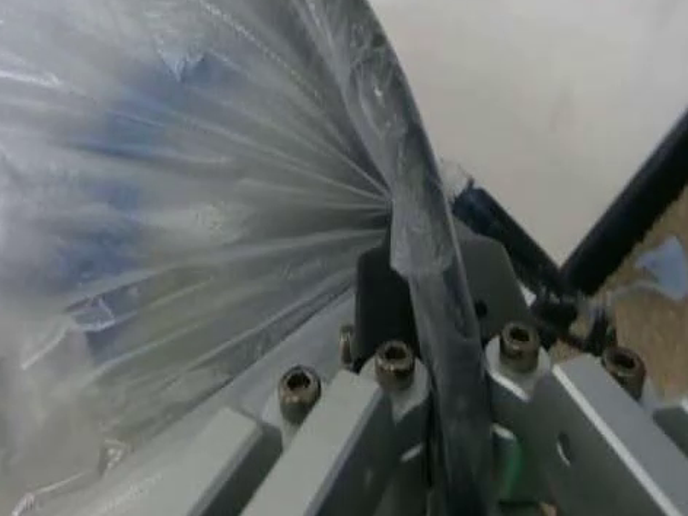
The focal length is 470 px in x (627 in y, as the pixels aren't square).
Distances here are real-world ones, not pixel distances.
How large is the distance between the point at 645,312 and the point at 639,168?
103 millimetres

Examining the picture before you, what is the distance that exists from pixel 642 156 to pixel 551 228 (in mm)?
99

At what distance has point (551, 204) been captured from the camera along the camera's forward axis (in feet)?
1.408

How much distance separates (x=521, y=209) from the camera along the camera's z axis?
42.7 cm

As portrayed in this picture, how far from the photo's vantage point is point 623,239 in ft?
1.490

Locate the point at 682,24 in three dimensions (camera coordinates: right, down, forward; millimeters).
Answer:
(294, -152, 382)

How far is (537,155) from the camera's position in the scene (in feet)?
1.334

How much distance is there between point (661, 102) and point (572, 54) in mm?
107

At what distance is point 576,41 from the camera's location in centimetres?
37.2

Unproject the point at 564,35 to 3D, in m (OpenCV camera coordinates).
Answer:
(0.181, -0.136, 0.368)

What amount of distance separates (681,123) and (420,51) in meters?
0.267

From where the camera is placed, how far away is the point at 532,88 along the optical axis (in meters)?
0.381

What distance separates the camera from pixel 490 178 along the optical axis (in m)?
0.410

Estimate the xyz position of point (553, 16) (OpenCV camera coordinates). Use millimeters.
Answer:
(168, -145, 361)

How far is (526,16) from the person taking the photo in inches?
14.08

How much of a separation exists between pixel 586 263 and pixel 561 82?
0.496ft

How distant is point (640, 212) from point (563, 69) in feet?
0.500

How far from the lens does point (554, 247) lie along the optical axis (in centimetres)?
45.0
